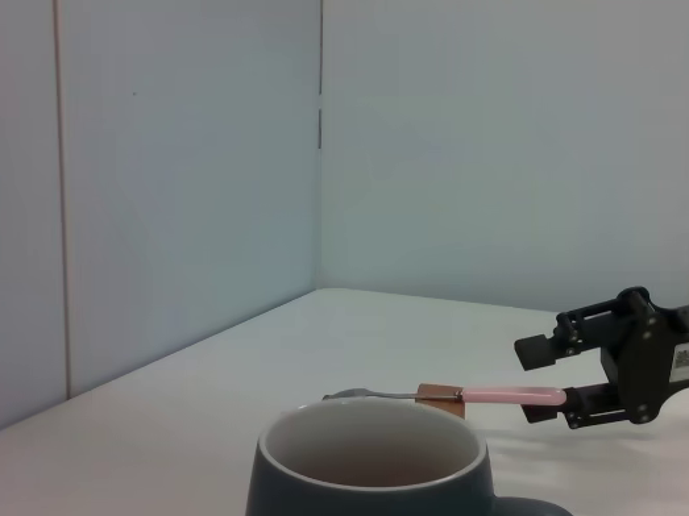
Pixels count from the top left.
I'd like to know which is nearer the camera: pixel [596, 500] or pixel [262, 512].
pixel [262, 512]
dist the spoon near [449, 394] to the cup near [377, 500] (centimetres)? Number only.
26.3
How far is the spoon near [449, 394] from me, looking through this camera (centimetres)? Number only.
50.3
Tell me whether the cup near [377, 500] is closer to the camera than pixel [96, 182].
yes
